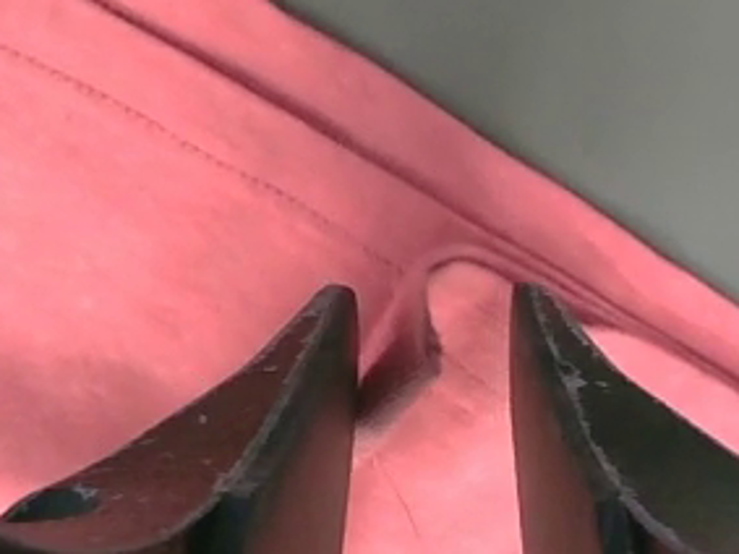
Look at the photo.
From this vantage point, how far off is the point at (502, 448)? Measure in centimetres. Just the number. 17.8
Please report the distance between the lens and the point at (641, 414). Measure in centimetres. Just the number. 9.6
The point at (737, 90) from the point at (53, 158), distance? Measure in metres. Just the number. 0.117
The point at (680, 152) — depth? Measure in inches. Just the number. 6.4
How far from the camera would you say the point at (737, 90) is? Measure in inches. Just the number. 6.1
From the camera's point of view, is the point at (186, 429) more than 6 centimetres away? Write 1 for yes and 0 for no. 1
